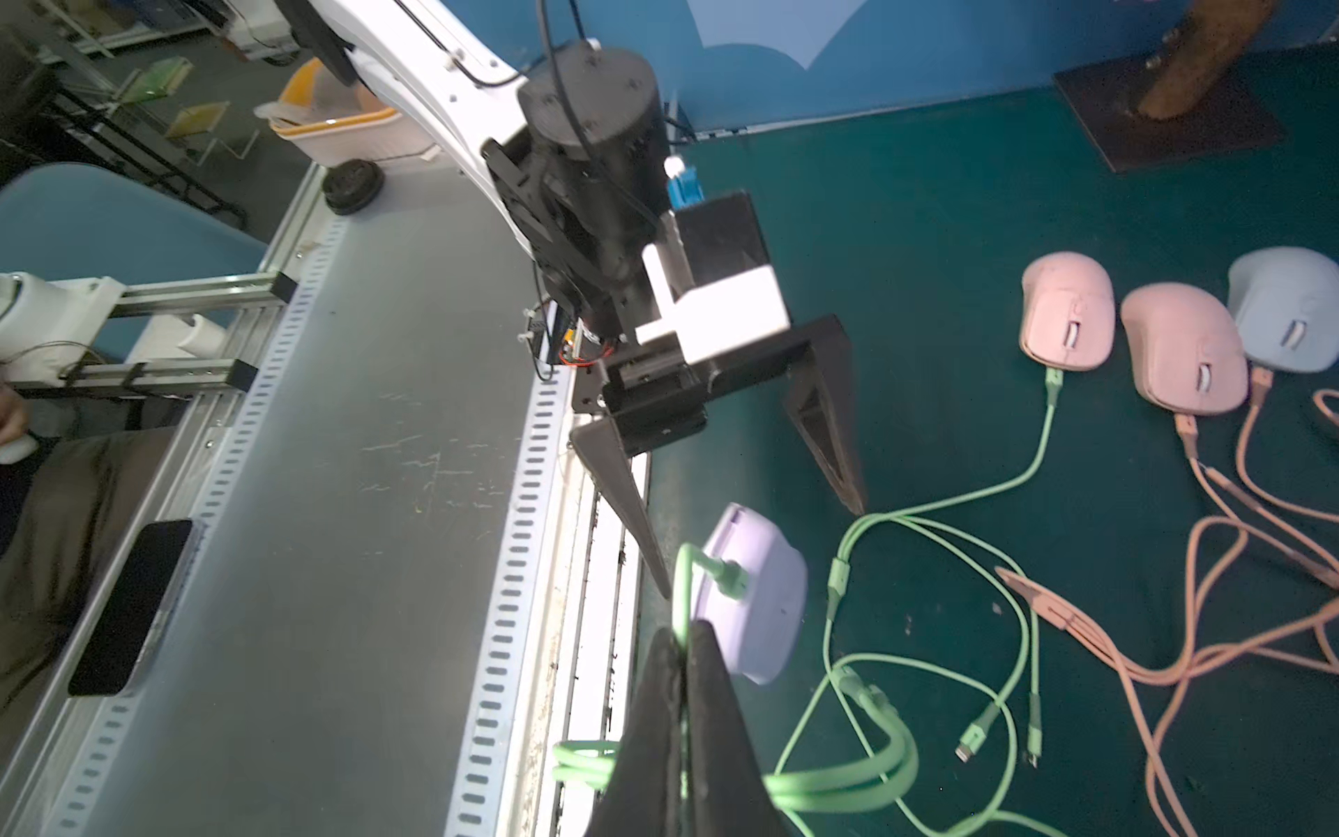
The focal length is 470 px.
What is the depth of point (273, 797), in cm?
38.2
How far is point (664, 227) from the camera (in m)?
0.170
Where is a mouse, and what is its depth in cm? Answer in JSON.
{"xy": [1188, 356], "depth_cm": 35.5}
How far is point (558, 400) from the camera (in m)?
0.486
